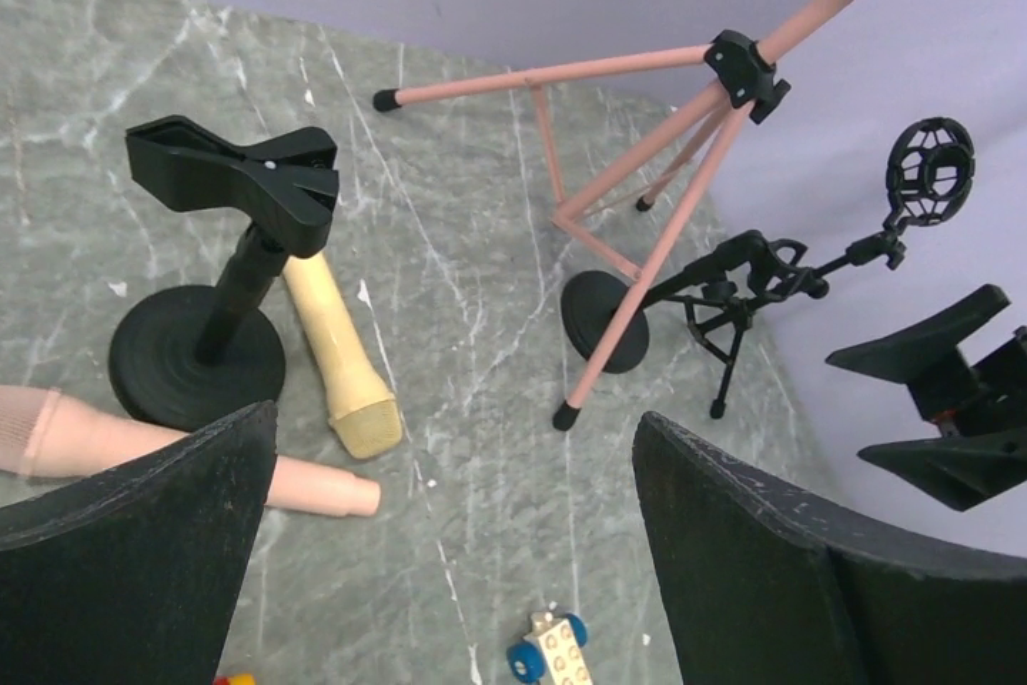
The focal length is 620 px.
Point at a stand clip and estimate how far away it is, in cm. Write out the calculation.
Pixel: (733, 57)
Opposite edges: (715, 39), (772, 109)
Size in pixels = sqrt((772 - 715)**2 + (109 - 39)**2) = 90 px
Physical size ~ 6.6 cm
Distance = focal length * physical size / size in pixels = 620 * 6.6 / 90 = 45.5 cm
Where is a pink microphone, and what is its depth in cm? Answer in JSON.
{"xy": [36, 434], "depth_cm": 31.1}
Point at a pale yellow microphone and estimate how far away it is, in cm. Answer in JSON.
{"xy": [364, 413], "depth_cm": 42.1}
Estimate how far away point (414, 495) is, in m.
0.47
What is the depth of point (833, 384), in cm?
83.0
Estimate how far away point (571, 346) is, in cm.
62.3
